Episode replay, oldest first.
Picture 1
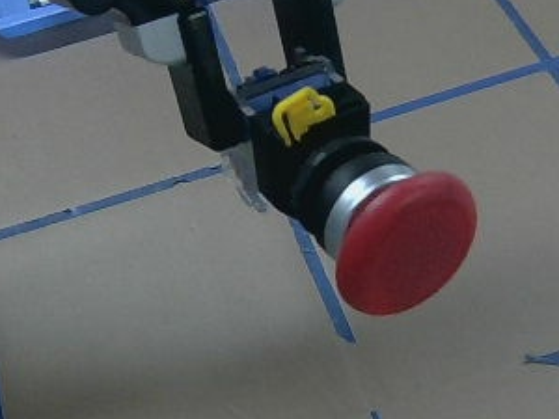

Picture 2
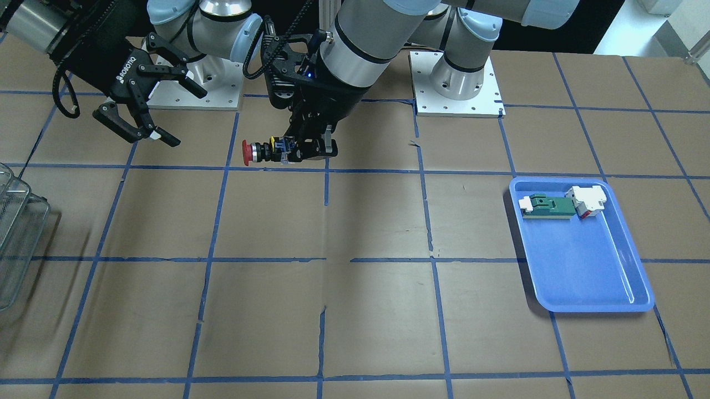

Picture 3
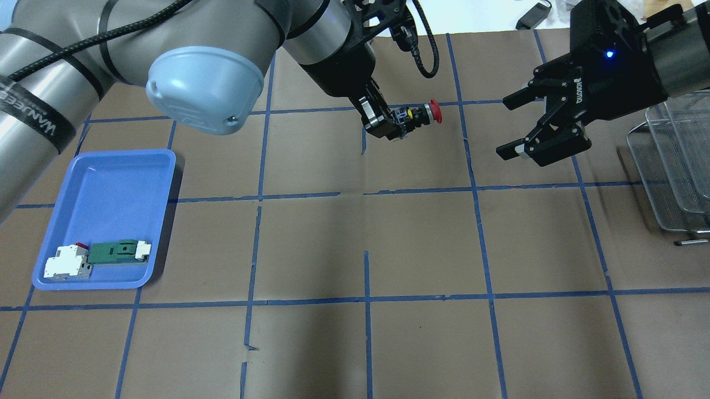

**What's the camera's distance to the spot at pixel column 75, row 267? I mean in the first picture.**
24.9 inches

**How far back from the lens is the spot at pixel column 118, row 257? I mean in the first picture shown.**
24.9 inches

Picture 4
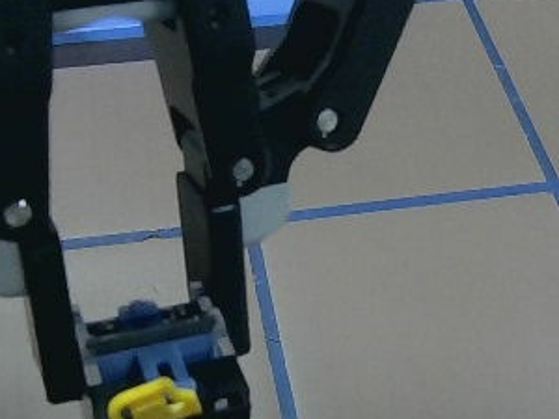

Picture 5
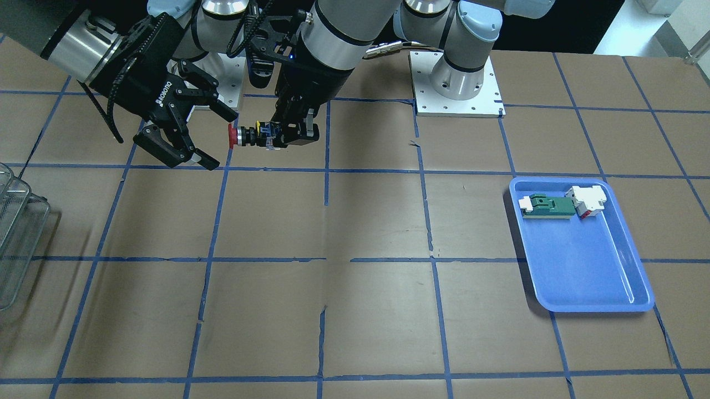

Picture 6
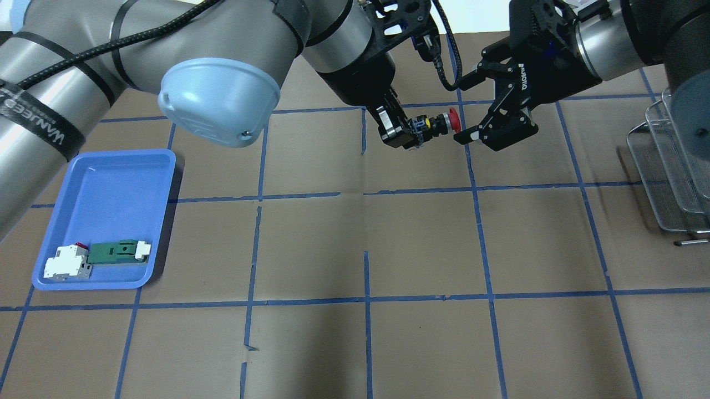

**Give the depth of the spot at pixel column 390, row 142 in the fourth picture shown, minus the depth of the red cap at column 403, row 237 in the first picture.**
18.4 inches

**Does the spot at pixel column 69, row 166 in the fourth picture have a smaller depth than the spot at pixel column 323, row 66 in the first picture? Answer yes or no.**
no

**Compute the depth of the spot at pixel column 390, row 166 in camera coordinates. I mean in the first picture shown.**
9.3 inches

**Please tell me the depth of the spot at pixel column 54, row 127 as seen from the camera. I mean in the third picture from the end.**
27.6 inches

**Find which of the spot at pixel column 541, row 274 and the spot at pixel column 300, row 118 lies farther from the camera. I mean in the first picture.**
the spot at pixel column 541, row 274

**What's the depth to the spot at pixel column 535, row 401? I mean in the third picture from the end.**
21.7 inches

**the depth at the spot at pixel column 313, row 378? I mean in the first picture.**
21.8 inches

